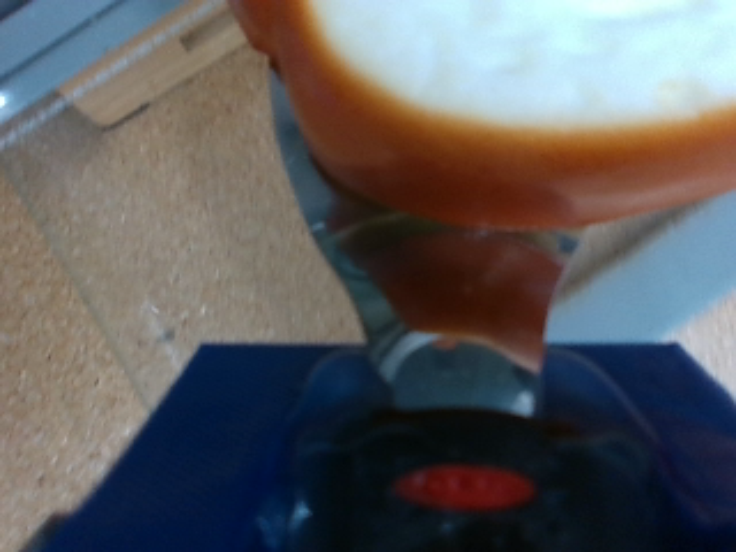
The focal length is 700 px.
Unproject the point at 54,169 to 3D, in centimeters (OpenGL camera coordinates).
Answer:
(-12.5, 4.0, -27.1)

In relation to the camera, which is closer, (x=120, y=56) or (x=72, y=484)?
(x=120, y=56)

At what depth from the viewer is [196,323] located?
0.256 m

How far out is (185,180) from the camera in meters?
0.266

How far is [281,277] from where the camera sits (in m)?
0.256

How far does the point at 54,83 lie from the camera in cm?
20.6

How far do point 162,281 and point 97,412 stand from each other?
0.052m

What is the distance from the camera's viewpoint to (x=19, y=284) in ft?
0.868

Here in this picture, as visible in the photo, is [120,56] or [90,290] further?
[90,290]

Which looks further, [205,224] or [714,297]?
[205,224]

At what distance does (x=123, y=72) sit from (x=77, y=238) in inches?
2.51

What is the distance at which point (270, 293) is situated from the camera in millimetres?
256

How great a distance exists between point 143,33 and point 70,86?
0.026 m

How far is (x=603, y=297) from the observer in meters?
0.187

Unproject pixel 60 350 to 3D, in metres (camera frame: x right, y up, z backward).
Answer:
(-0.116, -0.028, -0.259)

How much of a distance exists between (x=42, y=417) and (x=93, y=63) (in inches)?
5.06

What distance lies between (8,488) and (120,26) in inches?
6.50

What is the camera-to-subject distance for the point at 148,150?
0.883ft

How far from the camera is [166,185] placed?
0.266 metres

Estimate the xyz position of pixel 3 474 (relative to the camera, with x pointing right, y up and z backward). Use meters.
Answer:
(-0.134, -0.071, -0.252)

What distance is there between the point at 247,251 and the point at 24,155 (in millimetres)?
97
